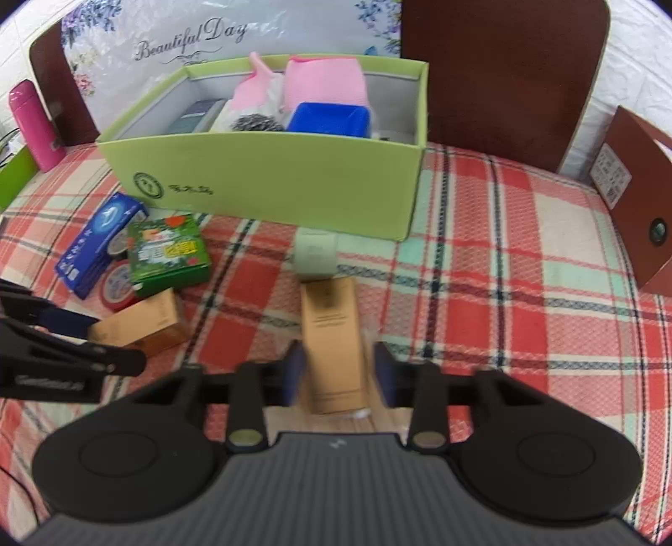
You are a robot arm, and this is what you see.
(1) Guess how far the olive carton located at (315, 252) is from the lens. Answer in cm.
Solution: 16.4 centimeters.
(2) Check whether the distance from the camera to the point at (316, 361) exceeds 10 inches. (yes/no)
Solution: No.
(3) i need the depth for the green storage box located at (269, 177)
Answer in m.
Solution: 0.204 meters.
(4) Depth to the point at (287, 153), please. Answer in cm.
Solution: 18.3 centimeters.
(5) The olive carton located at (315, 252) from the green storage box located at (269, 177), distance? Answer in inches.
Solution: 3.0 inches.
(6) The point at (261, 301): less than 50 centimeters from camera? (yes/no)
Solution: Yes.
